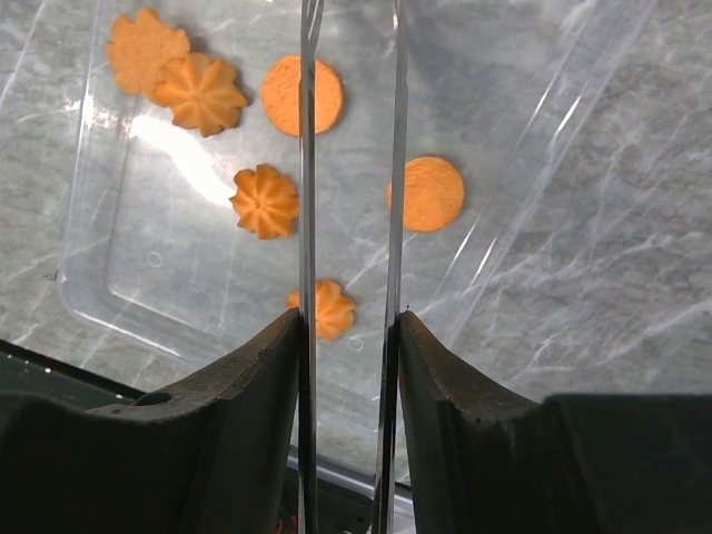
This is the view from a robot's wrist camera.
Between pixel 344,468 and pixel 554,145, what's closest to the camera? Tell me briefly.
Should be pixel 554,145.
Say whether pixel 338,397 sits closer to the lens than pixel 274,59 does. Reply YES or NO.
NO
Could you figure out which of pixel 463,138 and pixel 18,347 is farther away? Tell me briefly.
Pixel 18,347, I'd say.
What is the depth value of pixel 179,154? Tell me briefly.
Around 257 millimeters.
